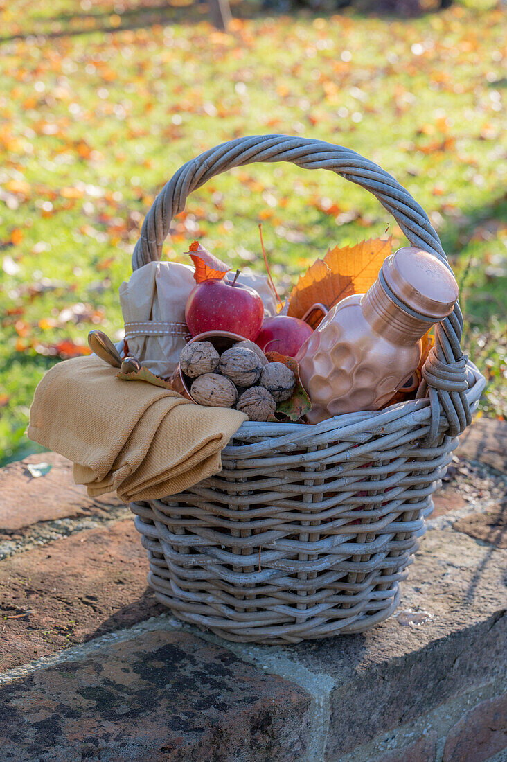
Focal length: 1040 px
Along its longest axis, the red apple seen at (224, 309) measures 7.3 centimetres.
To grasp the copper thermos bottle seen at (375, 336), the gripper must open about 9.0 centimetres.
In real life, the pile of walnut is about 10.2 centimetres long.
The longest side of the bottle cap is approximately 6.9 centimetres.
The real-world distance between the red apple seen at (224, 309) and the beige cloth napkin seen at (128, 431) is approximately 16.1 centimetres.
